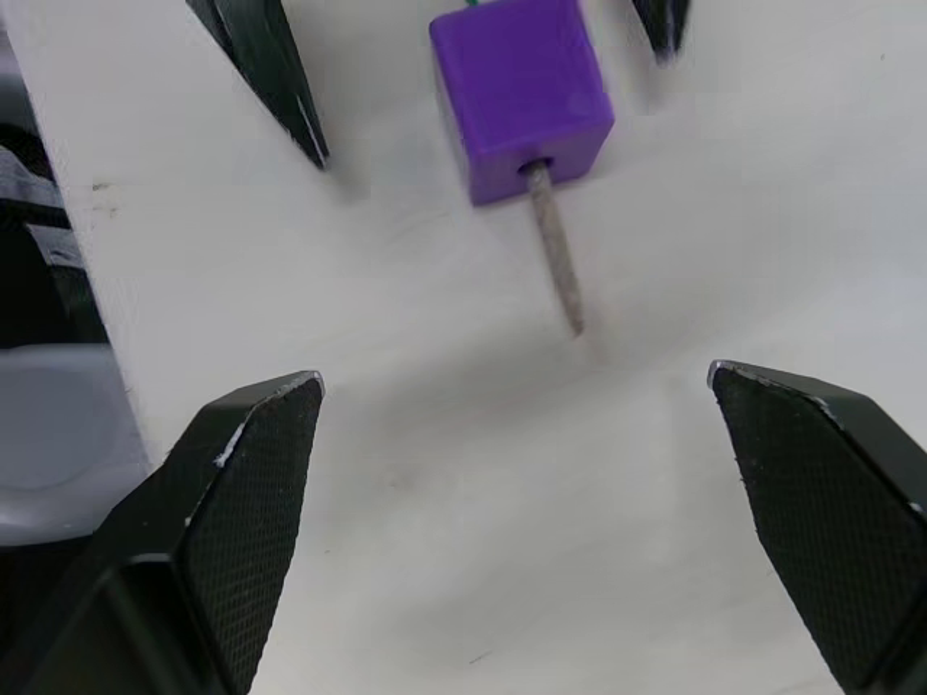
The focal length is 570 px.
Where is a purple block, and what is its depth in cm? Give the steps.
Position in the image: (526, 97)
Edges: (451, 112), (601, 72)
Size in the image = sqrt((601 - 451)^2 + (112 - 72)^2) = 155 px
Real size: about 2.8 cm
Distance = focal length * real size / size in the image = 570 * 2.8 / 155 = 10.3 cm
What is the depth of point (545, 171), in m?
0.12
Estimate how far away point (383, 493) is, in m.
0.12
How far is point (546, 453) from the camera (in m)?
0.12
